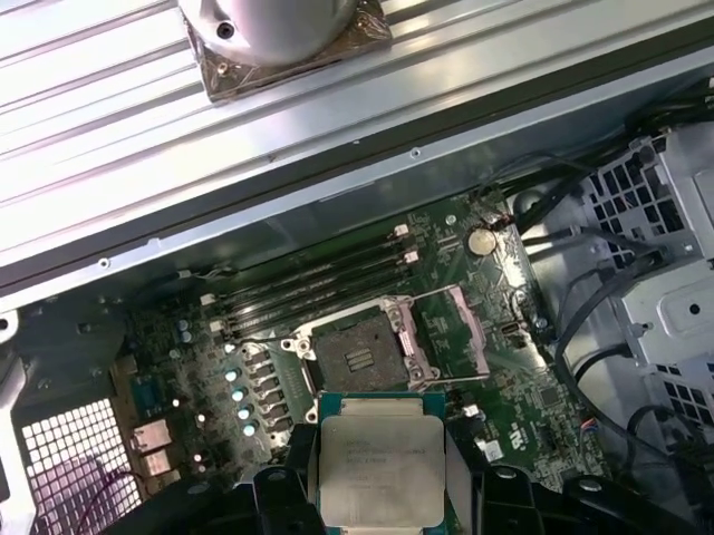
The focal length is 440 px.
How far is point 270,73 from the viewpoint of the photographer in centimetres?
35.9

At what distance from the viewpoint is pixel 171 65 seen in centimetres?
37.1

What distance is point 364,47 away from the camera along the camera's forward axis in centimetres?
36.0

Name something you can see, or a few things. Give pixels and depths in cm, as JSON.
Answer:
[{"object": "cpu", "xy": [379, 468], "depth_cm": 15.2}]

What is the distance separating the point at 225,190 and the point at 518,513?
153mm

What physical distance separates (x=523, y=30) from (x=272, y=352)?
330mm

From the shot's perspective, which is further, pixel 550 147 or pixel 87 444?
pixel 550 147

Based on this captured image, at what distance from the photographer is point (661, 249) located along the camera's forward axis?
0.896 feet

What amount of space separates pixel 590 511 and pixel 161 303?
1.003 ft

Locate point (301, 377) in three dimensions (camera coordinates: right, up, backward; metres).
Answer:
(-0.038, -0.077, -0.324)

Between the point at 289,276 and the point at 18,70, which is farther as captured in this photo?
the point at 18,70

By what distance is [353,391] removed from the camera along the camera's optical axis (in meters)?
0.32

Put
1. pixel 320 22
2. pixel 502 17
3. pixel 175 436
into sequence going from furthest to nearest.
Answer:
pixel 502 17, pixel 320 22, pixel 175 436

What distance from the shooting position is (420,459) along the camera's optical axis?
152 mm

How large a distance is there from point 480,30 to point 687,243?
23.3 centimetres

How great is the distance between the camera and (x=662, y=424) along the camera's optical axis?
331 millimetres

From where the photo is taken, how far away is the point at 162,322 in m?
0.33

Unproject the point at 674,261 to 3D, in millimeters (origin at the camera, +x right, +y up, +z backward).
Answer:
(189, 7, -259)
